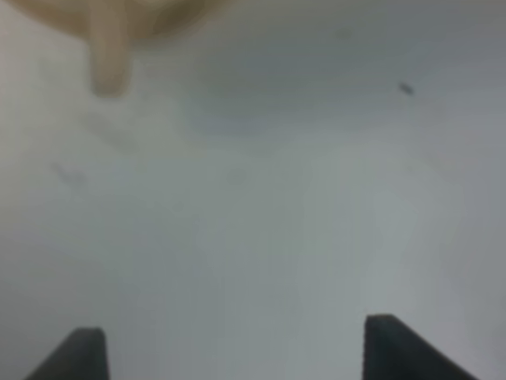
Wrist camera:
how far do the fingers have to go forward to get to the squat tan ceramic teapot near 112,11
11.2 cm
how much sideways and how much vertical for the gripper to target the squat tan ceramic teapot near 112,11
left 3.3 cm, up 5.9 cm
